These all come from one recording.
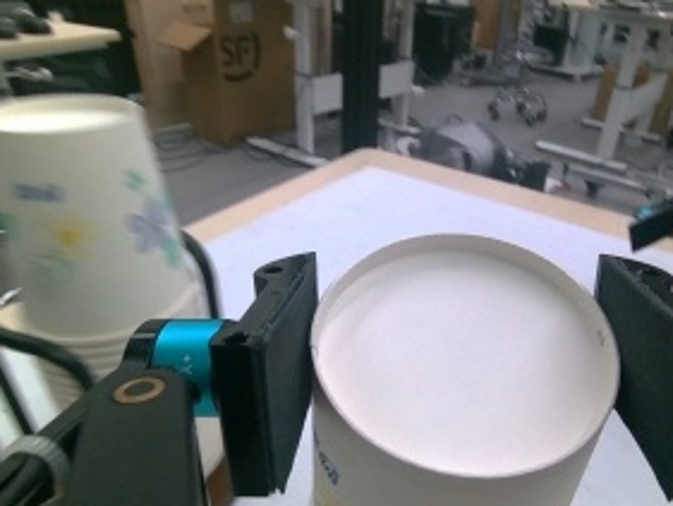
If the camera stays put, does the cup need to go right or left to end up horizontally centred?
right
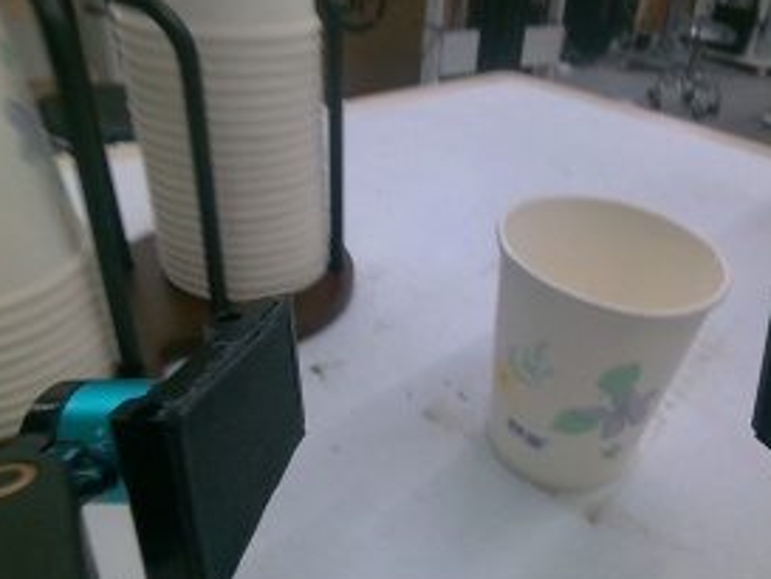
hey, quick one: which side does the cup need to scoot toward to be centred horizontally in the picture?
left
